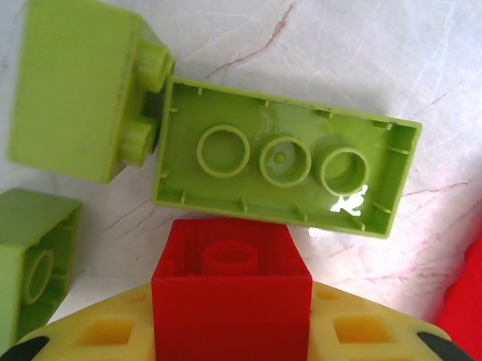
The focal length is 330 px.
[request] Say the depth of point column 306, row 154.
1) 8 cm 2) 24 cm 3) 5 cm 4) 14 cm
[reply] 1
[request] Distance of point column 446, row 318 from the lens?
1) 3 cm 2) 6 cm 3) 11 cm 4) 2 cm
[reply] 3
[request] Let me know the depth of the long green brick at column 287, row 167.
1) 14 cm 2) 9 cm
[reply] 2
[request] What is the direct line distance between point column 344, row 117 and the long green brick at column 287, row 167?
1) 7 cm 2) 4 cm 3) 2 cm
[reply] 3
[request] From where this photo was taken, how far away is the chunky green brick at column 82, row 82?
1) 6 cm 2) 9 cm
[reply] 1
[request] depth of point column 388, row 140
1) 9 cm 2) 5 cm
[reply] 1
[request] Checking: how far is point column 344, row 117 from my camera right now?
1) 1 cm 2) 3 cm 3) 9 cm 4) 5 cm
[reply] 3
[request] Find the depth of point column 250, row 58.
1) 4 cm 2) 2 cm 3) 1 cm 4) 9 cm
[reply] 4
